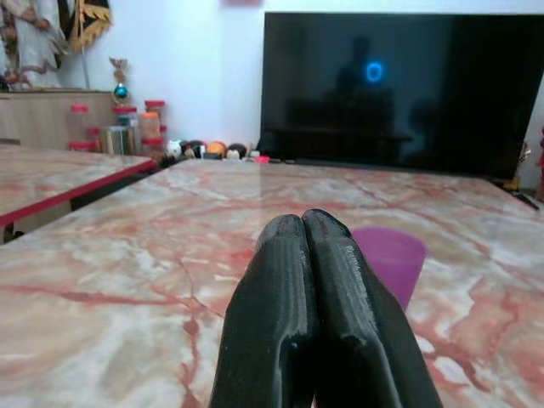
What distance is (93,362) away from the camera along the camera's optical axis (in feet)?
0.940

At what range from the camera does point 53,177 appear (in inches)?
33.00

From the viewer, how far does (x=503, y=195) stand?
0.811 meters

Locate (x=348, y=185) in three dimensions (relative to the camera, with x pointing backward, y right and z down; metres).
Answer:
(-0.848, 0.183, -0.039)

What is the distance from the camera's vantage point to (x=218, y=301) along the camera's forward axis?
1.226 ft

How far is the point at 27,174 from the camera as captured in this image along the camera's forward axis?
2.803ft

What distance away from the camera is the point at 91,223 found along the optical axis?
572 mm

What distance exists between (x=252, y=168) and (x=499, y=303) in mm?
709

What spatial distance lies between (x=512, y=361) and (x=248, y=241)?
1.121ft

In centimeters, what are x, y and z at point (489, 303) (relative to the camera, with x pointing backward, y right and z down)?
(-38.2, 24.0, 11.4)

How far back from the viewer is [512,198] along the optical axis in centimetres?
79.8

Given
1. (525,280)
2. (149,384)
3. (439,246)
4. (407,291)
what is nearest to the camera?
(149,384)

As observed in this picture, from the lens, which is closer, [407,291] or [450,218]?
[407,291]

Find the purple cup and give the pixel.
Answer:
(389, 262)

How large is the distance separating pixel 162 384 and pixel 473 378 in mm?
251

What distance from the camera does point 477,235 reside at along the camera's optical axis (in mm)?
572

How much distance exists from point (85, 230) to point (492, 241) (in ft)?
2.127

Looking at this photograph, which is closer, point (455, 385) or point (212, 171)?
point (455, 385)
